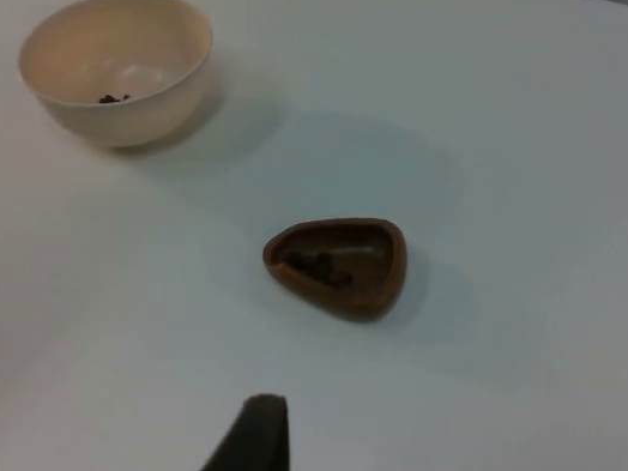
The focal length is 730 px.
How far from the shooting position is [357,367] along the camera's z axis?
17.34 inches

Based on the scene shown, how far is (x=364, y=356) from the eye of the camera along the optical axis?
1.461 feet

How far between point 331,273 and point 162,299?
11.3cm

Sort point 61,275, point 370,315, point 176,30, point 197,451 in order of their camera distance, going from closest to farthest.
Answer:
point 197,451
point 370,315
point 61,275
point 176,30

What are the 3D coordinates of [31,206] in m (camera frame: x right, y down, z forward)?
(-0.208, -0.021, 0.544)

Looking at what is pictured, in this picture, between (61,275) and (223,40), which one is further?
(223,40)

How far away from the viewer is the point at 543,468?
0.394 m

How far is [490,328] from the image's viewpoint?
455 millimetres

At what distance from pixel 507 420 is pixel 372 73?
33.7 centimetres

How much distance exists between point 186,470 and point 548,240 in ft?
0.920

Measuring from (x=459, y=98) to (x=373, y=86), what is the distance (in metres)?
0.073

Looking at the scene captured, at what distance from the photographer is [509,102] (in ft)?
1.972

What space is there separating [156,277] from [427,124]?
0.249 m

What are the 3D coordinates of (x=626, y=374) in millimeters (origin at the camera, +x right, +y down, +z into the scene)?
(183, 82, 430)

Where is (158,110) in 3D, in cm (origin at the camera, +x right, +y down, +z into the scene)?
(-11.2, -9.0, 53.2)

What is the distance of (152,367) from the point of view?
447 millimetres

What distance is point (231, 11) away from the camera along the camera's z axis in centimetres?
71.0

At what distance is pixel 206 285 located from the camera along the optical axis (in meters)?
0.488

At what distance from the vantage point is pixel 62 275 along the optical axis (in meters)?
0.500

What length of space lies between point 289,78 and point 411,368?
11.96 inches

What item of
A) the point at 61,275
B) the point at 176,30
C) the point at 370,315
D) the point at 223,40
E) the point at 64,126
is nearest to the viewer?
the point at 370,315

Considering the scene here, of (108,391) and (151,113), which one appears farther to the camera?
(151,113)

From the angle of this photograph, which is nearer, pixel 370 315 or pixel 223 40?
pixel 370 315
